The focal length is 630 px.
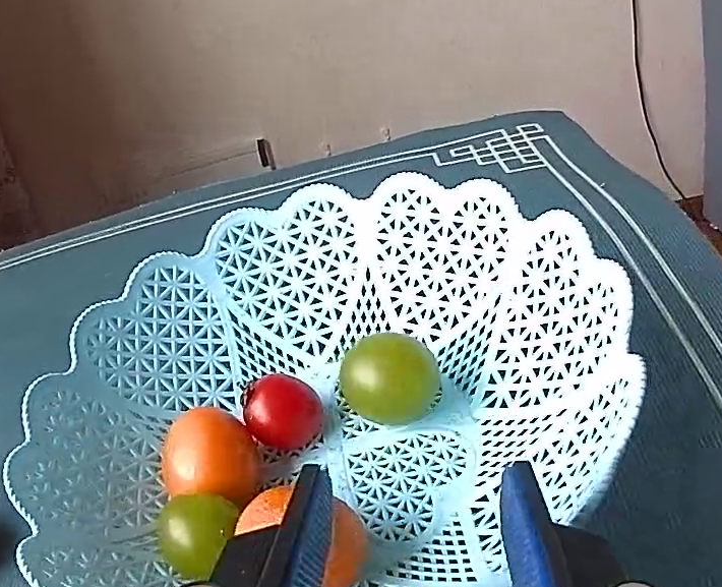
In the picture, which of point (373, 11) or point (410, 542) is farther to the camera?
point (373, 11)

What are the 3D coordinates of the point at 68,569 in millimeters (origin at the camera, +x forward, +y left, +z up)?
(157, 88, -79)

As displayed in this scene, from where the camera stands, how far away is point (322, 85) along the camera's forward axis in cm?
134.2

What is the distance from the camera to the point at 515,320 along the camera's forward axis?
0.754 feet

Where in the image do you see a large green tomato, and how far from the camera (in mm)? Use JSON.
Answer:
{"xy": [387, 375], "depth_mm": 218}

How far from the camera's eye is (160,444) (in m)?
0.239

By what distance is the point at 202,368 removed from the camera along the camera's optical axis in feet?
0.874

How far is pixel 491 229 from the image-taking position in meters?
0.246

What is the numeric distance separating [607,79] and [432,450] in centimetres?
143.3

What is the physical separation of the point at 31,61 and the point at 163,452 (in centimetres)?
134.4

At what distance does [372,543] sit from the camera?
0.192 metres

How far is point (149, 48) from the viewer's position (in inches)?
49.13

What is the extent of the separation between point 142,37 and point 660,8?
4.000 feet

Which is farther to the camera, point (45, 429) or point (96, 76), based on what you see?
point (96, 76)

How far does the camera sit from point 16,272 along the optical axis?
45.4 cm

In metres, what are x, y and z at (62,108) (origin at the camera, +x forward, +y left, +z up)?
(1.283, 0.692, 0.427)

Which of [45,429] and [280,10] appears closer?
[45,429]

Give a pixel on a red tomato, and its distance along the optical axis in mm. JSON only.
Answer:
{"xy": [281, 411], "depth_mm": 221}

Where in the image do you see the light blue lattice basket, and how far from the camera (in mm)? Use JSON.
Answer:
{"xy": [555, 282], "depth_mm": 216}

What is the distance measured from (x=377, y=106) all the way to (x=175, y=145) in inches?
18.56
